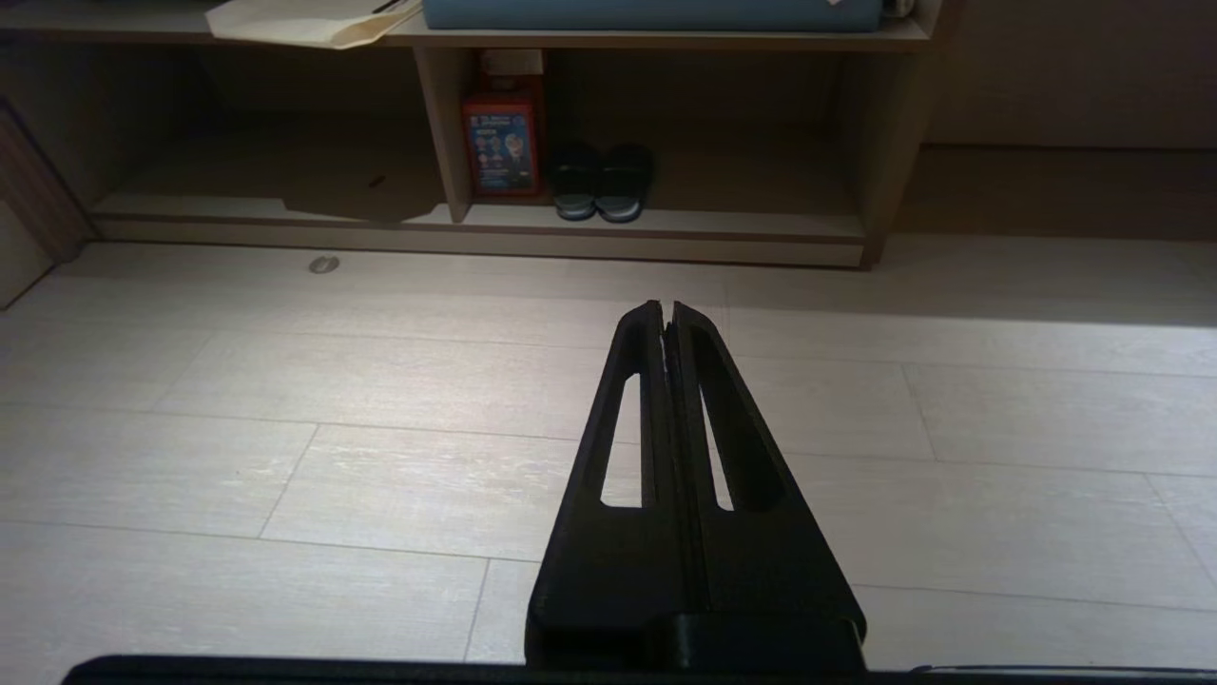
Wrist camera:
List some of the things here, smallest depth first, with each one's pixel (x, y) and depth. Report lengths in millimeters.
red box: [501, 137], 1196 mm
black shoe: [626, 179], 1261 mm
black shoe: [575, 167], 1279 mm
wooden shelf cabinet: [783, 148], 1384 mm

